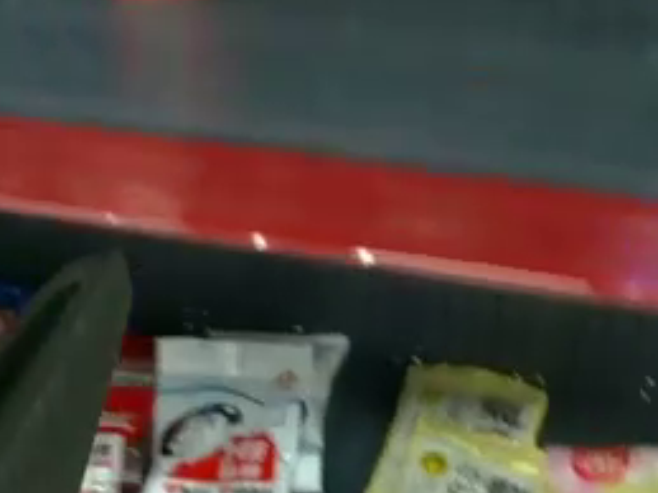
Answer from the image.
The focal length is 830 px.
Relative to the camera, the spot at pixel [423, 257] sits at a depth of 33.7 cm.
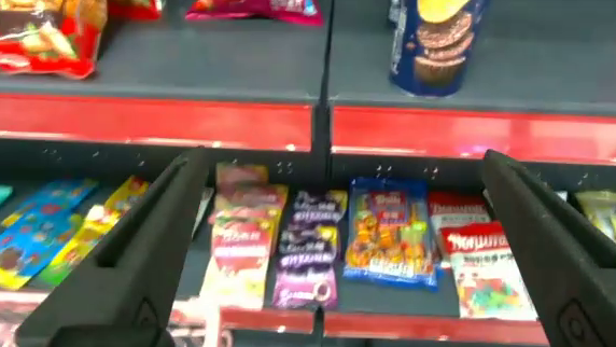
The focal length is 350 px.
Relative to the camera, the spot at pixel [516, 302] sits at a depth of 56.7 cm.
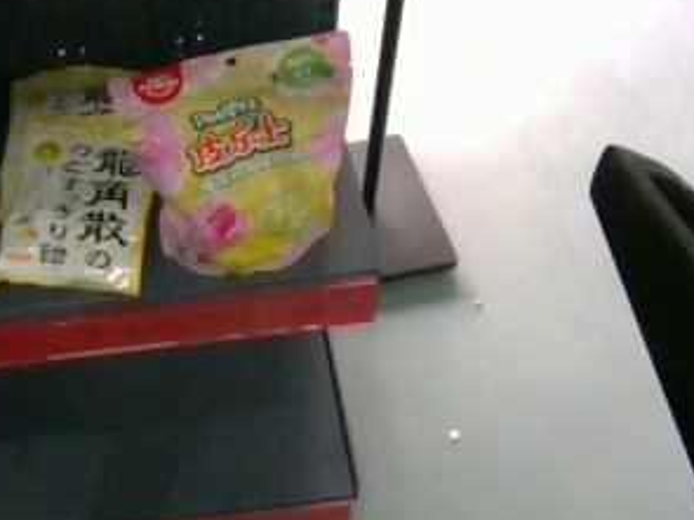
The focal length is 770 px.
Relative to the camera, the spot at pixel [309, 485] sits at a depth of 98.8 cm.
